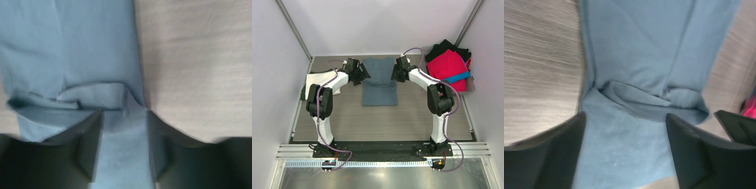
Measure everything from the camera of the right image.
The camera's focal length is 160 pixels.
How far across, left or right, is the blue-grey shirt near (637, 59) from the jaws? Use cm.
My estimate is 1.5 cm to the right.
Project the fingertip-to-blue-grey shirt near (637, 59) vector onto the approach axis: how long is it? Use cm.
9.7 cm forward.
